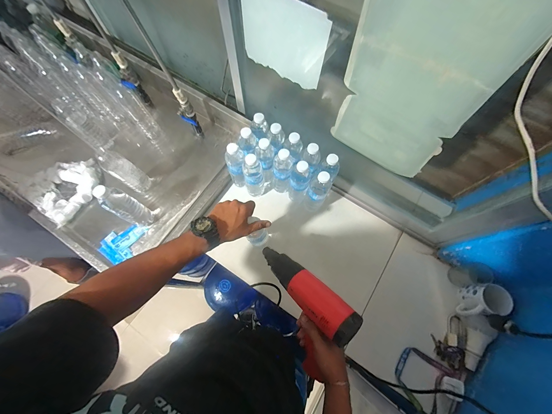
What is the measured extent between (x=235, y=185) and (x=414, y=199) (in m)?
0.636

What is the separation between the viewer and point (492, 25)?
312 mm

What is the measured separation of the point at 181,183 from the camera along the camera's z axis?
80.6 cm

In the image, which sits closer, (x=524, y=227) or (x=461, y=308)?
(x=524, y=227)

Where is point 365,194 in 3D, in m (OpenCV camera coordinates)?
(0.300, -0.043, 0.804)

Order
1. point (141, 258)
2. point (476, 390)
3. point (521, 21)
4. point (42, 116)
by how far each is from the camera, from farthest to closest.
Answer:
point (42, 116)
point (476, 390)
point (141, 258)
point (521, 21)

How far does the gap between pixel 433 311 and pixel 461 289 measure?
11.0 centimetres

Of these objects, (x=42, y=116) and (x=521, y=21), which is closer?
(x=521, y=21)

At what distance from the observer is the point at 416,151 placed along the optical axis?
538 millimetres

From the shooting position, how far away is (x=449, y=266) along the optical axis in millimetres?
754

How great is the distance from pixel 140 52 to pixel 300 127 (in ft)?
2.562

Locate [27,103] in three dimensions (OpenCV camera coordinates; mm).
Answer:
(-885, -370, 848)

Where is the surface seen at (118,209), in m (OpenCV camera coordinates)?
(-0.415, 0.007, 0.629)

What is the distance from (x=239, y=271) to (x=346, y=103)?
0.556 metres

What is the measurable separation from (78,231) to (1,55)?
0.585m

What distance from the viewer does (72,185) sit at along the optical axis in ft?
2.656

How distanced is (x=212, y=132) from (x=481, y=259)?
0.932 meters

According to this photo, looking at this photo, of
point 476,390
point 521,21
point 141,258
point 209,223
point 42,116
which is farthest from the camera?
point 42,116

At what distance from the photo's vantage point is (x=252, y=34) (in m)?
0.540

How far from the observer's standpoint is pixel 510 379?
570 mm

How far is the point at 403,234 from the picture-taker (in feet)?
2.637

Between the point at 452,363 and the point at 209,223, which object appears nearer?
the point at 209,223

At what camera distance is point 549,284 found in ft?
1.965
